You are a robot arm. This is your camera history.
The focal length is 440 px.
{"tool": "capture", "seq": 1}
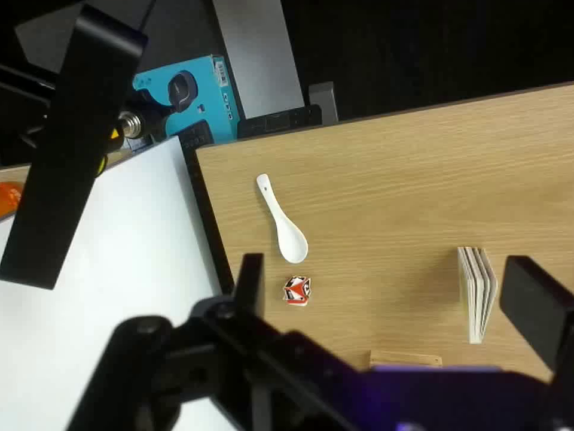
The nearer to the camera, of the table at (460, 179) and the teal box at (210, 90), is the table.
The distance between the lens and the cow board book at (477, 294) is 0.52 meters.
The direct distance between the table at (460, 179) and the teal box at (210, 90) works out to 0.76 meters.
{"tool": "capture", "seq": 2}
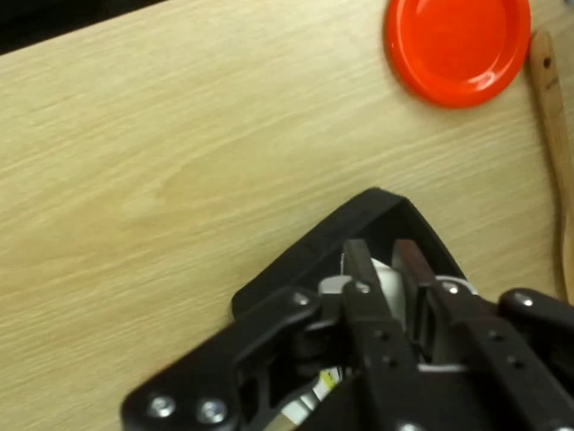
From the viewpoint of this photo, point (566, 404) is 0.07 meters away.
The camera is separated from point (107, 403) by 0.38 meters.
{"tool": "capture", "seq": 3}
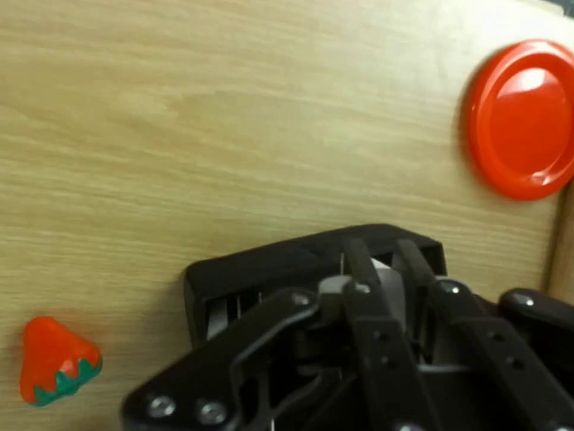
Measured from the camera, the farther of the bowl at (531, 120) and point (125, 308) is the bowl at (531, 120).
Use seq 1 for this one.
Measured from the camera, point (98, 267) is 0.57 meters away.
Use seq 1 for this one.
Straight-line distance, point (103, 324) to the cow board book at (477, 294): 0.46 meters.
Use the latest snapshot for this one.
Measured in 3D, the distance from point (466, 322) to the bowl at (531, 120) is 0.33 meters.
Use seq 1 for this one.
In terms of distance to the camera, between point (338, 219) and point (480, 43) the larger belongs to point (480, 43).
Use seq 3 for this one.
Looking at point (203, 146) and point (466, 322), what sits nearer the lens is point (466, 322).
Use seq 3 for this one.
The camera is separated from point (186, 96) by 0.29 meters.
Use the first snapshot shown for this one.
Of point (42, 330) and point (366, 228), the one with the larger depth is point (366, 228).
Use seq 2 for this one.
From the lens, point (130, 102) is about 0.35 meters away.
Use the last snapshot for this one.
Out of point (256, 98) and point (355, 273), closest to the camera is point (355, 273).
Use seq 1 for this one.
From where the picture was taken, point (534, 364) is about 0.66 meters away.
